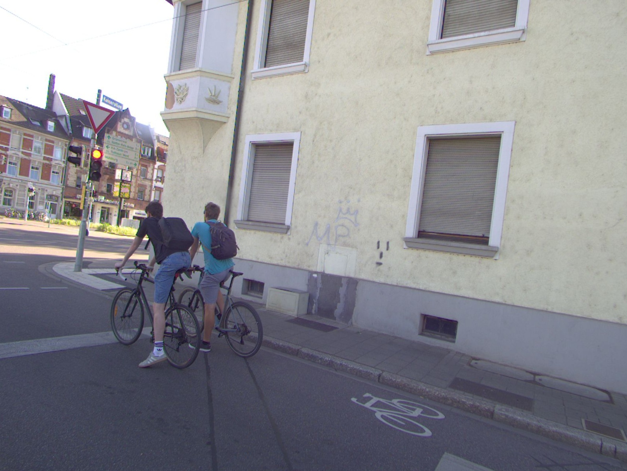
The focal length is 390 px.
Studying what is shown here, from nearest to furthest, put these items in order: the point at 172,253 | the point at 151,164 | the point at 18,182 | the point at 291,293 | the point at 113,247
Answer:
the point at 172,253 → the point at 291,293 → the point at 113,247 → the point at 18,182 → the point at 151,164

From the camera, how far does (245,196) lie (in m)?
8.91

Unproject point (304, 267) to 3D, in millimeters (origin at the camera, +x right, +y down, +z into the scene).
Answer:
(-173, 632, 7895)

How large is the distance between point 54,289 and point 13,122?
54473mm

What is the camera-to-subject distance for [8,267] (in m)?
9.49

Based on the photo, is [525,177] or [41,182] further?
[41,182]

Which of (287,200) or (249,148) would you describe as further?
(249,148)

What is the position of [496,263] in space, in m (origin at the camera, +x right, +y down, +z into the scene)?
(2.87, 0.43, 6.06)

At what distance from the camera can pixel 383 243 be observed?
7067 mm

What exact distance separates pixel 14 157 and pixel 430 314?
196 feet

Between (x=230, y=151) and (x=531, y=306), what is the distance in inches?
273

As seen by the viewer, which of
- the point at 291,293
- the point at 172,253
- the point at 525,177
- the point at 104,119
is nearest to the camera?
the point at 172,253

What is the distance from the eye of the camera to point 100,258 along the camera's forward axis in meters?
14.4

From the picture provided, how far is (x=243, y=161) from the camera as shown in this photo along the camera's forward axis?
29.5 feet

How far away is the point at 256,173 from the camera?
29.4ft

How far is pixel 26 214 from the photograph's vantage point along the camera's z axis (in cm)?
4666

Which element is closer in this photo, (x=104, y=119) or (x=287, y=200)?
(x=287, y=200)

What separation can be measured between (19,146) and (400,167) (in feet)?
194

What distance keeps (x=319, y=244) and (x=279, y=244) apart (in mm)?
976

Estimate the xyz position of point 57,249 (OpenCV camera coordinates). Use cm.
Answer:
(-1004, 54, 1517)

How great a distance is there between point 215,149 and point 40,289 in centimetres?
464

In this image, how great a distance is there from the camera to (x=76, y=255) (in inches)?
565

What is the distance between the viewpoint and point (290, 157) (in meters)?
8.48
